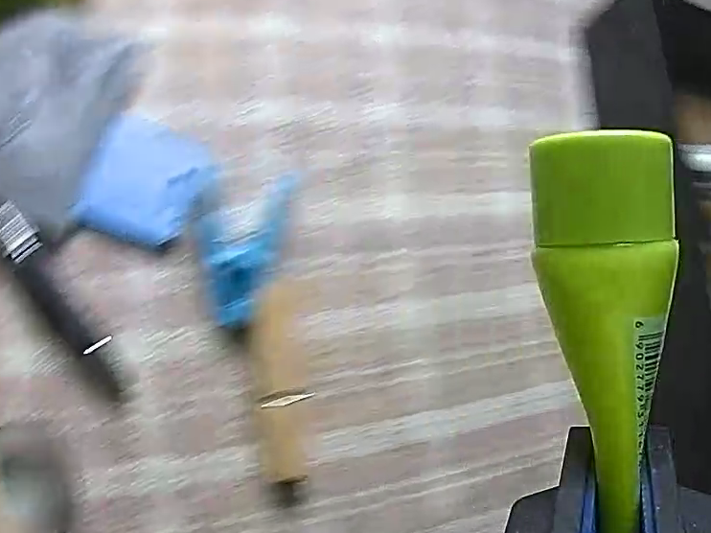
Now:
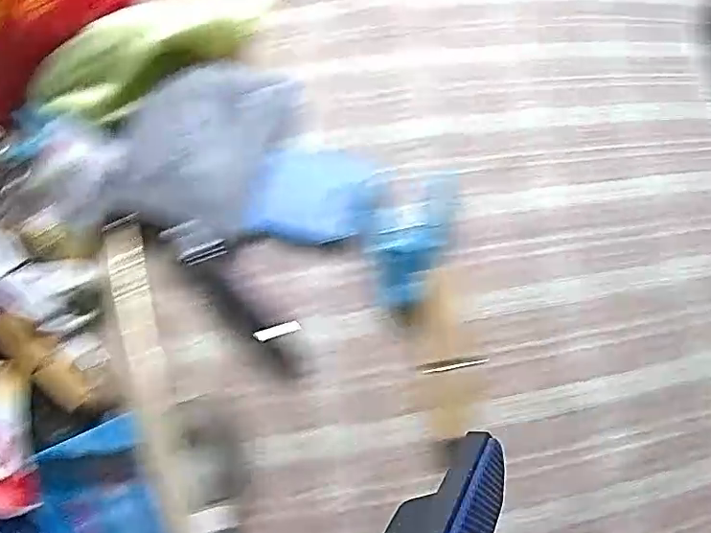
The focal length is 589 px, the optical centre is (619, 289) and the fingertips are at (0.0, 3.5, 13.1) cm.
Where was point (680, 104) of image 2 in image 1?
[545, 113]
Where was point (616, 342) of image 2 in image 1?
[452, 373]
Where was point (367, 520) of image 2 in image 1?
out of view
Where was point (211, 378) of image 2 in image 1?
[28, 398]
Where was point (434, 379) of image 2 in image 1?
[260, 409]
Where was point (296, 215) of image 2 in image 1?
[122, 207]
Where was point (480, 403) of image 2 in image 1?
[308, 436]
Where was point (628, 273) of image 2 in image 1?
[470, 298]
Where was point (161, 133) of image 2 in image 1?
out of view
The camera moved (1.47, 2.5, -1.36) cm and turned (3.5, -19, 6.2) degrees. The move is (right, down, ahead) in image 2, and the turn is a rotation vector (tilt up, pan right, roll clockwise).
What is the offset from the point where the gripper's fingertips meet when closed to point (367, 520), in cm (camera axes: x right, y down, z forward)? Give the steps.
In image 1: out of view, so can't triangulate
Estimated depth ≈ 16.8 cm
Right of the camera ≈ -8.2 cm
Down from the camera ≈ 7.5 cm
From the fingertips = (right, down, depth) - fingertips = (-8.2, 7.5, 16.8) - (0.0, 3.5, 13.1) = (-8.2, 4.0, 3.7) cm
If I closed now, would that point be between the fingertips? no
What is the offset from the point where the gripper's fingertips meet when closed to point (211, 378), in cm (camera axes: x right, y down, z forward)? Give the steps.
In image 1: (28, 398)
Lens distortion: too large to triangulate
Estimated depth ≈ 16.6 cm
Right of the camera ≈ -14.1 cm
Down from the camera ≈ 3.1 cm
From the fingertips = (right, down, depth) - fingertips = (-14.1, 3.1, 16.6) - (0.0, 3.5, 13.1) = (-14.1, -0.4, 3.5) cm
If I closed now, would that point be between the fingertips? no
